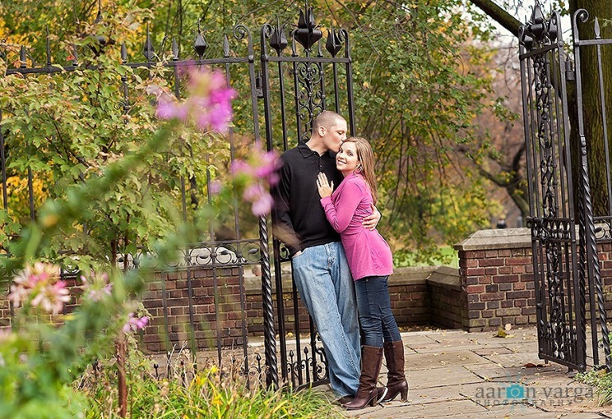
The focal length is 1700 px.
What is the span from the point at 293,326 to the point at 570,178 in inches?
312

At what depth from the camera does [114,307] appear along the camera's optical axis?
286 centimetres

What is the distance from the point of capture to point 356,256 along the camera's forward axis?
10.8 m

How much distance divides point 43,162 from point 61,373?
23.8 ft

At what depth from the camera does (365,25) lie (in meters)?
22.1

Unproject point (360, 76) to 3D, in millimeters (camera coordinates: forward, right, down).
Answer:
(20357, 654, -1599)

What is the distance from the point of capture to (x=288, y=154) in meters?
11.1

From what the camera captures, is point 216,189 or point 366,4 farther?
point 366,4

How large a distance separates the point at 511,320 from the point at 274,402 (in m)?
8.24

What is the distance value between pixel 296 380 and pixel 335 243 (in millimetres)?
1981

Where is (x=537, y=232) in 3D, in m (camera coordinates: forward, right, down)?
(13.48, 1.84, 0.19)

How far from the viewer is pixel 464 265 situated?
58.4ft

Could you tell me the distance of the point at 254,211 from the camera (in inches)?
102

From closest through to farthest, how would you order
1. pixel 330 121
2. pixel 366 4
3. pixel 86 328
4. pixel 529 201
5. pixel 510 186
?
pixel 86 328, pixel 330 121, pixel 529 201, pixel 366 4, pixel 510 186

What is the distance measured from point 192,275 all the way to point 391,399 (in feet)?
20.5

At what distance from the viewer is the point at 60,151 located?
1002cm

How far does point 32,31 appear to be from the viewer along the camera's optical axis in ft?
86.6

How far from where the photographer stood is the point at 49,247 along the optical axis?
371 inches

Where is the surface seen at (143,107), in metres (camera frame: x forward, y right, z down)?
(9.97, -0.95, -0.60)

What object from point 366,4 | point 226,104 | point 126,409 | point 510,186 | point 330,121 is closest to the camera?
point 226,104

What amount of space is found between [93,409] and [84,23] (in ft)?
7.80

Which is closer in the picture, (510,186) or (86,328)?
(86,328)
